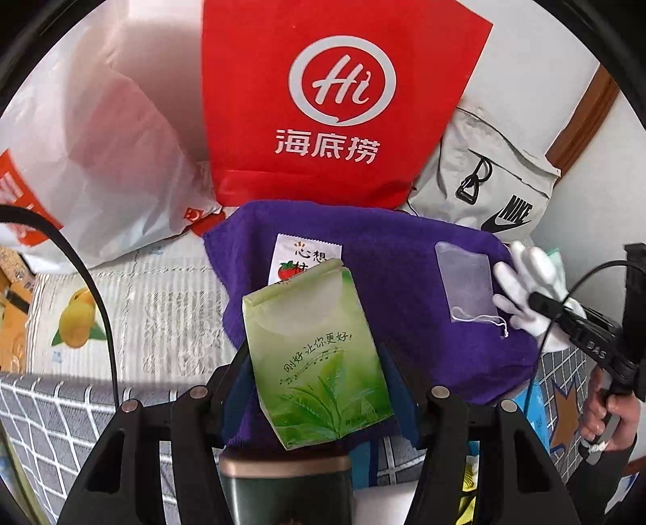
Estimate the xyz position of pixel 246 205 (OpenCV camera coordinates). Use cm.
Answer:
(-6.8, -7.1, 22.1)

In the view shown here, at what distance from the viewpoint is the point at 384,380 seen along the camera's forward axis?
9.7cm

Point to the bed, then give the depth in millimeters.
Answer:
(162, 307), 194 millimeters

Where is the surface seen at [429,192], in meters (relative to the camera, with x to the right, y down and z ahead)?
(0.142, -0.114, 0.281)

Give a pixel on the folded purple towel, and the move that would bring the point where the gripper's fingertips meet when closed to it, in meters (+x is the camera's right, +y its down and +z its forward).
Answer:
(404,259), offset (0.096, -0.059, 0.137)

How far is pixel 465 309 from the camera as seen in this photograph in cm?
24.9

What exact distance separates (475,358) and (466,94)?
1.017 feet

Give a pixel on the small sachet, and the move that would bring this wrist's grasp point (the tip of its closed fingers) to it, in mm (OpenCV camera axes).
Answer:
(307, 259), offset (-10, -55, 101)

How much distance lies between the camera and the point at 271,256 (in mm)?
226

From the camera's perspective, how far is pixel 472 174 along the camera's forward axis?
0.243 m

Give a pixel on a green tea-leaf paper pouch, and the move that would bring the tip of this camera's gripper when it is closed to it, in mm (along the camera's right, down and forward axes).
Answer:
(315, 355), offset (-1, -4, -32)

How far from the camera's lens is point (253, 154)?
0.671 ft

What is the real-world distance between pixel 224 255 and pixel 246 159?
94mm

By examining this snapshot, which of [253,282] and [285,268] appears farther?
[285,268]

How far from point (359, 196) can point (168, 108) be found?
0.229 m

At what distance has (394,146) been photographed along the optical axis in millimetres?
206

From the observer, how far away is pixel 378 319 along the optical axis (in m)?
0.226

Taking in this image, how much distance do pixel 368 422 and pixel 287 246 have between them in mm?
176

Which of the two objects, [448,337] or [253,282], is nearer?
[253,282]

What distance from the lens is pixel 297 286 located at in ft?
0.360

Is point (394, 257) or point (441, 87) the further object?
point (394, 257)
